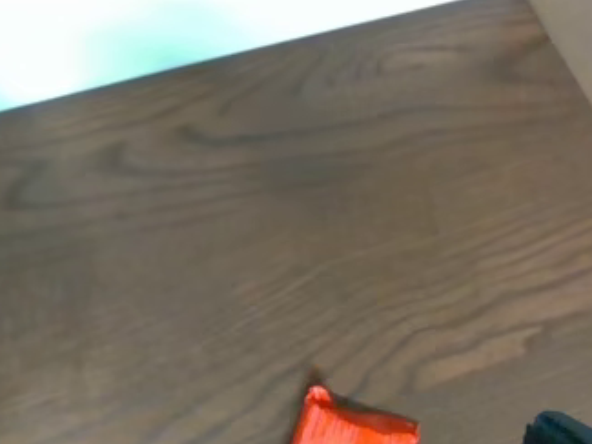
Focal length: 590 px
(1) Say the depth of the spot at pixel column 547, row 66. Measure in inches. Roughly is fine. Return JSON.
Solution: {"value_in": 25}
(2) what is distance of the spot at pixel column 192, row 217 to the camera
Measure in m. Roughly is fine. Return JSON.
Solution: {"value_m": 0.51}
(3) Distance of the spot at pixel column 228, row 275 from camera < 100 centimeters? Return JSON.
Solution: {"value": true}
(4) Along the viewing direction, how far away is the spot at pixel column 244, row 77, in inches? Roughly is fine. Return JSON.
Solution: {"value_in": 23}
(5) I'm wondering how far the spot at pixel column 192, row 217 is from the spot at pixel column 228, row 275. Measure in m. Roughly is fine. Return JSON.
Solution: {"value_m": 0.06}
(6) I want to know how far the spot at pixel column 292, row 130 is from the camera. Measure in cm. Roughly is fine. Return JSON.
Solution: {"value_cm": 56}
